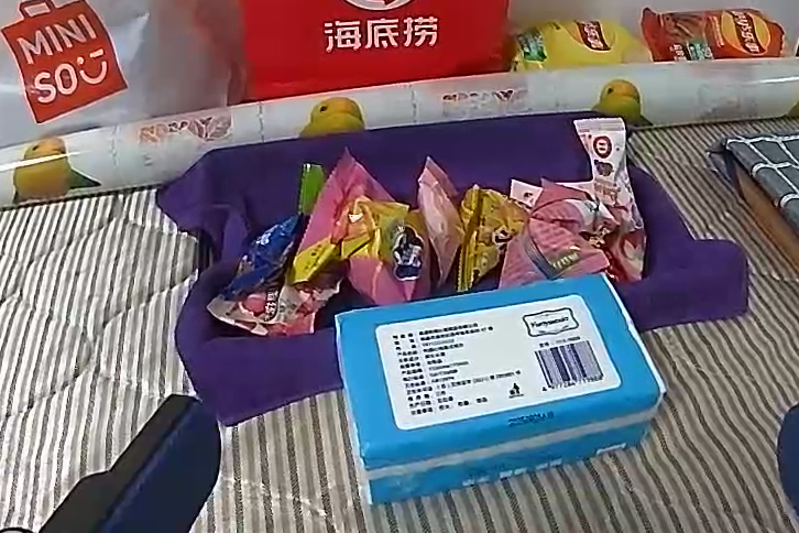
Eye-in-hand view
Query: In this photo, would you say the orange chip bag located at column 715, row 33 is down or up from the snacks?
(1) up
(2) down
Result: (1)
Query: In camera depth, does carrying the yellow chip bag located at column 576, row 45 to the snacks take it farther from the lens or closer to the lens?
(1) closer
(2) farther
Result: (1)
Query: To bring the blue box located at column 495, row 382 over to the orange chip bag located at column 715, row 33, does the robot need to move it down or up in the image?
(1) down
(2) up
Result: (2)
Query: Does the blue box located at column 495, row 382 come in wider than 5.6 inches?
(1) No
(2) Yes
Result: (1)
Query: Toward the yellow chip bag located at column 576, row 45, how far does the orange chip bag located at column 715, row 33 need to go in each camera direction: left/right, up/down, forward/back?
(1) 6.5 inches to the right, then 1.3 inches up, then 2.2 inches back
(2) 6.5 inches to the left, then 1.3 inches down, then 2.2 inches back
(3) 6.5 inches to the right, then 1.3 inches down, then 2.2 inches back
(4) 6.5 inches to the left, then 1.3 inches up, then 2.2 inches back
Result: (2)
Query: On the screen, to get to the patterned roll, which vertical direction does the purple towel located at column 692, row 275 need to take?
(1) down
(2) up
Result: (2)
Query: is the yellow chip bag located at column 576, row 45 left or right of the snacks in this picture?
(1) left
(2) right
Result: (2)
